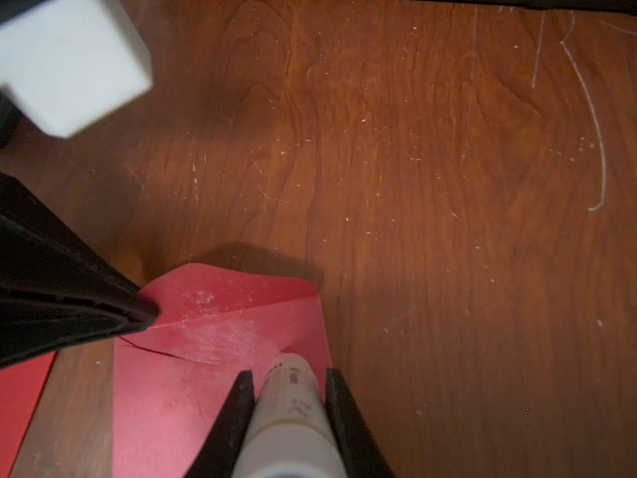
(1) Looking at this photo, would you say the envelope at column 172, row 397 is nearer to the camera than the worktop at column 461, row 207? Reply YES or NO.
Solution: YES.
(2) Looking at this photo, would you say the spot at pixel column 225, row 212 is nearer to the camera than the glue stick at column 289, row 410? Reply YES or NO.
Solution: NO.
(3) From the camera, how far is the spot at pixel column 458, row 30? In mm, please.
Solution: Around 200 mm.
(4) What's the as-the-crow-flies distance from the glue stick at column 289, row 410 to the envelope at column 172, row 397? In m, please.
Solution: Around 0.09 m.
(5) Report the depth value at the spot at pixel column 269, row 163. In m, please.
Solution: Around 0.16 m.
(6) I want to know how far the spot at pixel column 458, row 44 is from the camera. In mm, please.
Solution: Around 197 mm.
